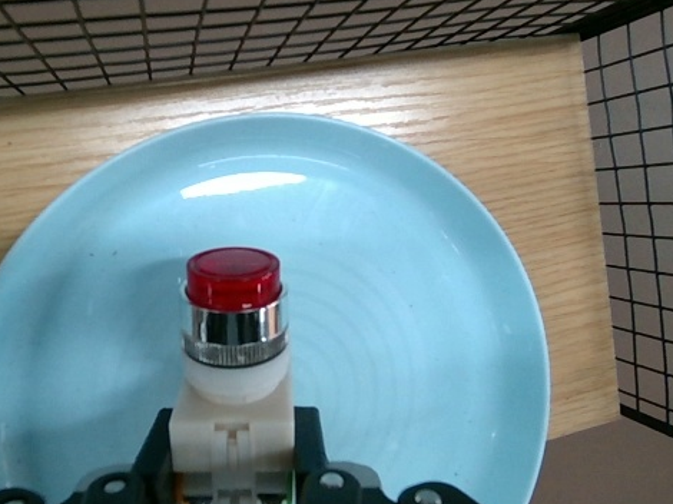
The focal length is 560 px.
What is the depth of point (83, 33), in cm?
12.5
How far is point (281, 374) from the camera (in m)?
0.143
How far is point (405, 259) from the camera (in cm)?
19.6
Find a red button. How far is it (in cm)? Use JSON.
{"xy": [235, 278], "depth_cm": 13.2}
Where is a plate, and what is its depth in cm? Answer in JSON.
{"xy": [420, 357], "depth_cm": 20.1}
